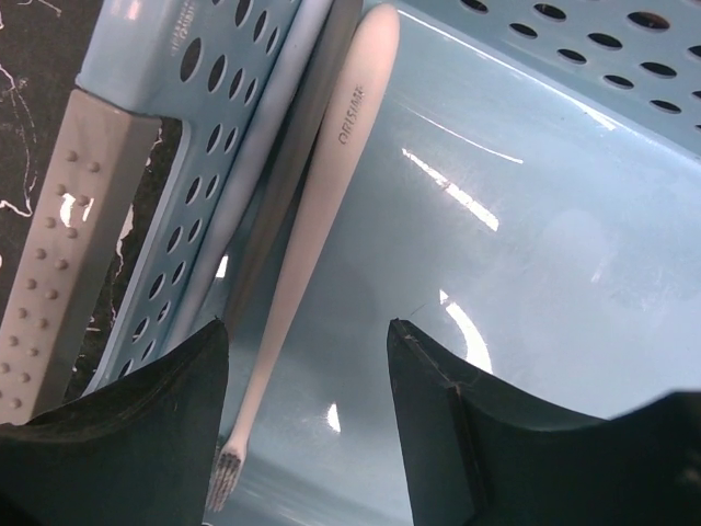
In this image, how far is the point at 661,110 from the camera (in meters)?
0.138

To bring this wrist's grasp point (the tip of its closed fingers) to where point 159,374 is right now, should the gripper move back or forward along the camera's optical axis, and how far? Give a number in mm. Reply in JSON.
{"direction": "back", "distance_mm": 53}

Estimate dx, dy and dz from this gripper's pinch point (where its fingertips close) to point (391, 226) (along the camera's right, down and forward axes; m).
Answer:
(0.027, -0.033, 0.015)

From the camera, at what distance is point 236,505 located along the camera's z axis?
193 mm

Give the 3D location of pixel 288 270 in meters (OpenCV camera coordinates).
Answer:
(-0.022, 0.003, 0.164)

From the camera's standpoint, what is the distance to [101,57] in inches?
2.92

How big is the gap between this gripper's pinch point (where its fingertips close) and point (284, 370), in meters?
0.038

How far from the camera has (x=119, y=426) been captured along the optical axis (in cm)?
6.5

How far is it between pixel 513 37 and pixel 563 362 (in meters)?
0.111

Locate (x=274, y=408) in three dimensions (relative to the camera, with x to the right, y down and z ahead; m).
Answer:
(-0.030, 0.056, 0.181)

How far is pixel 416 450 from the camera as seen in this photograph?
0.108 m

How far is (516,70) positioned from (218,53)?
9.6 cm

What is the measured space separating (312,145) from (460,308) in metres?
0.076

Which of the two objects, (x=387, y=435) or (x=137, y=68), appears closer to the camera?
(x=137, y=68)

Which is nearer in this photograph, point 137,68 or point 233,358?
point 137,68

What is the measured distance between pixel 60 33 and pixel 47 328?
0.377 feet

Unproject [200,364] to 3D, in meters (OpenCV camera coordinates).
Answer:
(-0.034, 0.023, 0.106)

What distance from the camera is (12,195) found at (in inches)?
6.34

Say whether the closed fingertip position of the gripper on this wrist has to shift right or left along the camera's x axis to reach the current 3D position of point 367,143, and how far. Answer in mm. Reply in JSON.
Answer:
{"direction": "right", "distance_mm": 18}

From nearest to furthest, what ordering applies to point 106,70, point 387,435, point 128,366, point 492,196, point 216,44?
point 106,70 < point 216,44 < point 128,366 < point 492,196 < point 387,435

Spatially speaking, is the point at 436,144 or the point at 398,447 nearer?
the point at 436,144

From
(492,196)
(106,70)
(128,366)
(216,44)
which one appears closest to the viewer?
(106,70)

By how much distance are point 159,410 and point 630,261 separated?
0.157m

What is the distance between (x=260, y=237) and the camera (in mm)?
159

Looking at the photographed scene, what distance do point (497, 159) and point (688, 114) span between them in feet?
0.163

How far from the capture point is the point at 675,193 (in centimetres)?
16.1

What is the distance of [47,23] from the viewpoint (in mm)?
148
